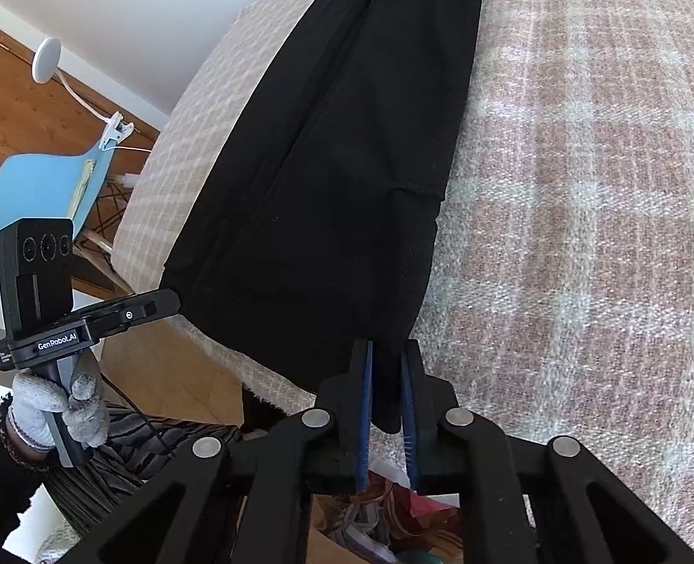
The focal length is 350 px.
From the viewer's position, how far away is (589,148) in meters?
0.100

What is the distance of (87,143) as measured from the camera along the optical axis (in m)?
1.178

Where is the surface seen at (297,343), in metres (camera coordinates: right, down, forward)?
(-0.020, 0.025, 0.141)

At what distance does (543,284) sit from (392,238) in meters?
0.057

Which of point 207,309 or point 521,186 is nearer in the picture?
point 521,186

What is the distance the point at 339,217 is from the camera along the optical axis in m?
0.143

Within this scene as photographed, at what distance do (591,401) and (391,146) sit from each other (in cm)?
12.3

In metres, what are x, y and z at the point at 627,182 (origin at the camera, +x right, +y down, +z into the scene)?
(0.096, -0.033, 0.088)

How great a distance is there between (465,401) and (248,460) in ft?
0.236

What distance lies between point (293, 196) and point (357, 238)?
0.140ft

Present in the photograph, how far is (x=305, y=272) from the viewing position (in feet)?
0.477

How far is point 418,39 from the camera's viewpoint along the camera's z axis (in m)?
0.155

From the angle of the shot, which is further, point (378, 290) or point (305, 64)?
point (305, 64)

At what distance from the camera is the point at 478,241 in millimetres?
119

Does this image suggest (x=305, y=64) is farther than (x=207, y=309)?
Yes

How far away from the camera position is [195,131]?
1.171ft

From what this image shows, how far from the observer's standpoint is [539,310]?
0.100 metres

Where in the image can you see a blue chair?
[41,181]
